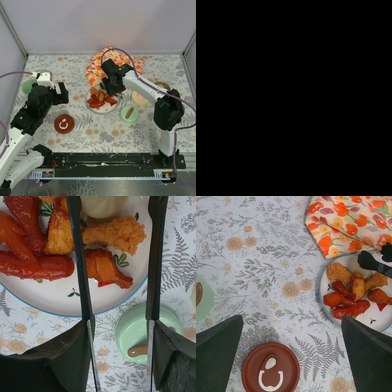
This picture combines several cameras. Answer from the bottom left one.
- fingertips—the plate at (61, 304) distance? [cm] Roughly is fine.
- 13 cm
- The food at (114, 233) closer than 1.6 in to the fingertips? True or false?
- False
